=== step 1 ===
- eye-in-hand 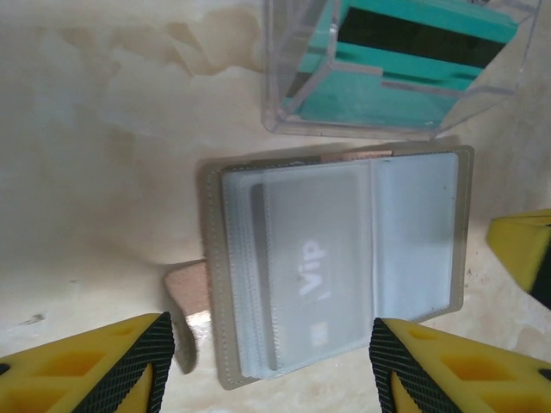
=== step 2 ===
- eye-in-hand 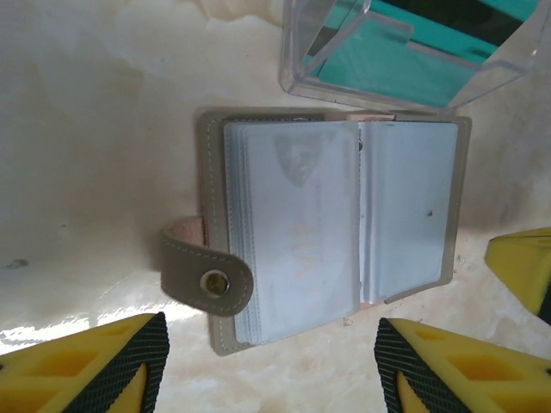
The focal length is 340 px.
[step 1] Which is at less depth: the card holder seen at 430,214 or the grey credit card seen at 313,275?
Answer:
Should be the grey credit card.
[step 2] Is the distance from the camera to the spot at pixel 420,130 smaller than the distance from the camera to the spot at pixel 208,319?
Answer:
No.
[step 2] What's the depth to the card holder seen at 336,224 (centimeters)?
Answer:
Close to 15.9 cm.
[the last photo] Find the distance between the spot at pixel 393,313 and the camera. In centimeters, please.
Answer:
20.3 cm or so.
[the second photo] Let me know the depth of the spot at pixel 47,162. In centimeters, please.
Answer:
The depth is 10.9 cm.
